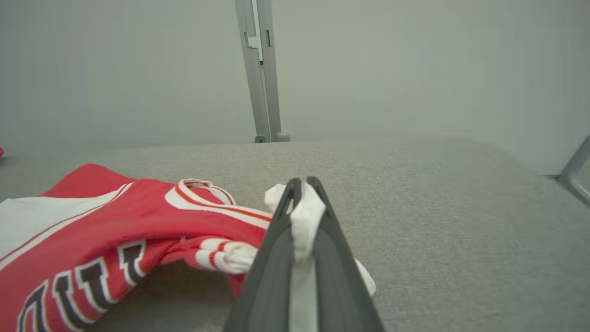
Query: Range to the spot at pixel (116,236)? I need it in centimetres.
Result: about 13.4 cm
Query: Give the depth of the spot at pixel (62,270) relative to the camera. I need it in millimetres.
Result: about 130 mm
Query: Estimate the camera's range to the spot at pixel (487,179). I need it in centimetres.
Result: about 27.4 cm
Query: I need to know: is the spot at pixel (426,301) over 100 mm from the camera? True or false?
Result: true
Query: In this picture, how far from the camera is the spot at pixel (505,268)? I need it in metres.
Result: about 0.177 m
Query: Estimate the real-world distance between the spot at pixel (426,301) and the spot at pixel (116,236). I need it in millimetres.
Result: about 210 mm
